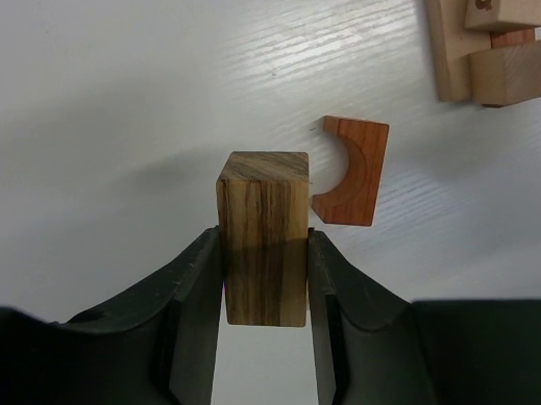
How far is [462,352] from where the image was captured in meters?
0.031

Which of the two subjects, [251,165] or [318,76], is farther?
[318,76]

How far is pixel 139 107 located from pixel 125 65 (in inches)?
0.93

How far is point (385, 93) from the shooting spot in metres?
0.245

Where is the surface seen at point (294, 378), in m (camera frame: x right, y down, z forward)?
(0.017, 0.124, 0.290)

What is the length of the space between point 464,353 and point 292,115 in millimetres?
219

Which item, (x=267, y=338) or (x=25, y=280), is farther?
(x=267, y=338)

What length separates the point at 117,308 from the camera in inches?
3.12

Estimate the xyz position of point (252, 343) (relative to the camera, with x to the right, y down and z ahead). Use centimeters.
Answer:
(-1.2, 9.4, 27.7)

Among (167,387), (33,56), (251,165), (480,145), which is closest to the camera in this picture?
(167,387)

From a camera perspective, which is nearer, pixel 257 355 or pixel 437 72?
pixel 437 72

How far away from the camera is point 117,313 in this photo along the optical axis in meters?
0.075

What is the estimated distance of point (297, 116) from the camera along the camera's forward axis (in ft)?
0.792

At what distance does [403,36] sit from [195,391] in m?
0.223

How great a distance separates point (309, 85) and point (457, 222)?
14.0 centimetres

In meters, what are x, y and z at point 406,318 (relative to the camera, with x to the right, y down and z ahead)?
(0.013, 0.011, 0.040)

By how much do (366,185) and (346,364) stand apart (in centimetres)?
17.6

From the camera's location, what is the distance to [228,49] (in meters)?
0.226

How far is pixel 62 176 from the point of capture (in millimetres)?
231

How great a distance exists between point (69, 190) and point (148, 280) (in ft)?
0.535

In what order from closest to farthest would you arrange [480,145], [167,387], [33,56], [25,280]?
1. [167,387]
2. [33,56]
3. [25,280]
4. [480,145]

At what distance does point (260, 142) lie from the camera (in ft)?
0.795

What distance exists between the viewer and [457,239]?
280 mm
